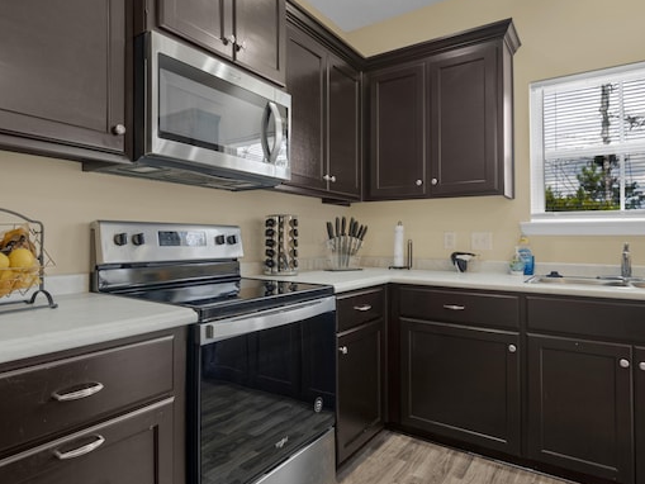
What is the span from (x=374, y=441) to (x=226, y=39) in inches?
85.7

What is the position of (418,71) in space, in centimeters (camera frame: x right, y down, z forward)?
(61, -109, 268)

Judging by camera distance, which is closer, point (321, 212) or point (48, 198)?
point (48, 198)

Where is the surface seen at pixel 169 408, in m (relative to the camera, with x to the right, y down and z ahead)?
(-0.44, 0.48, 1.19)

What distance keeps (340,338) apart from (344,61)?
1746mm

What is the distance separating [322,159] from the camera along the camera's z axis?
247 cm

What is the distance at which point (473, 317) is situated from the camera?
2199 millimetres

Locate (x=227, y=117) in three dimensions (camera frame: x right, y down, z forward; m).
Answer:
(-0.39, -0.51, 1.69)

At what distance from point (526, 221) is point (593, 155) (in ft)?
1.75

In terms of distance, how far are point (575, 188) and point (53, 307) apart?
110 inches

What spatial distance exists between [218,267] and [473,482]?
1576mm

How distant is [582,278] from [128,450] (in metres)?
2.46

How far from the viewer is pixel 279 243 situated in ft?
7.79

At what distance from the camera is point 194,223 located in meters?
2.01

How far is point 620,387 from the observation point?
6.19 feet

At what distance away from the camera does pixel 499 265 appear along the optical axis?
274 centimetres

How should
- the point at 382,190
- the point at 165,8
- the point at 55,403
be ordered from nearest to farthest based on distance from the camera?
the point at 55,403, the point at 165,8, the point at 382,190

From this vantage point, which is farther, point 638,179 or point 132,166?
point 638,179

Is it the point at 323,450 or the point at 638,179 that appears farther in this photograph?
the point at 638,179

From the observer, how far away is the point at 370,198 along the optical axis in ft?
9.51

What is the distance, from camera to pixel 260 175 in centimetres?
184

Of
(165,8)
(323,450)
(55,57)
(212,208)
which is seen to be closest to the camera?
(55,57)

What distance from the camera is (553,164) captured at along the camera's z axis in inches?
106
